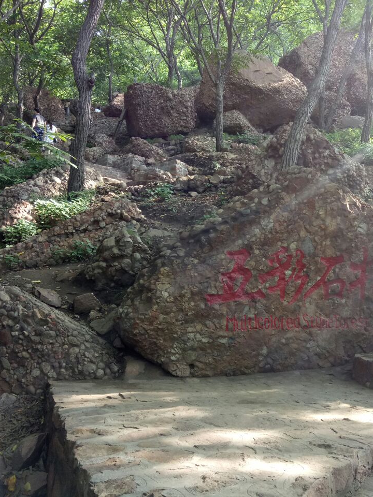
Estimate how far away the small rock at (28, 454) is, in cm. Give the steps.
Edges: (34, 433), (19, 470)
True span ~ 27.6 cm
Span in pixels = sqrt((34 - 19)**2 + (470 - 433)**2) = 40 px
Focal length ~ 470 px
Distance from the camera = focal length * true span / span in pixels = 470 * 27.6 / 40 = 324.3 cm
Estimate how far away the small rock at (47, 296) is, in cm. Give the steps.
Edges: (33, 289), (61, 302)
True span ~ 35.1 cm
Span in pixels = sqrt((61 - 33)**2 + (302 - 289)**2) = 31 px
Distance from the camera = focal length * true span / span in pixels = 470 * 35.1 / 31 = 532.2 cm
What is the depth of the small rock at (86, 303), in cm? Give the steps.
Edges: (73, 310), (99, 301)
True span ~ 30.8 cm
Span in pixels = sqrt((99 - 73)**2 + (310 - 301)**2) = 28 px
Distance from the camera = focal length * true span / span in pixels = 470 * 30.8 / 28 = 517.0 cm
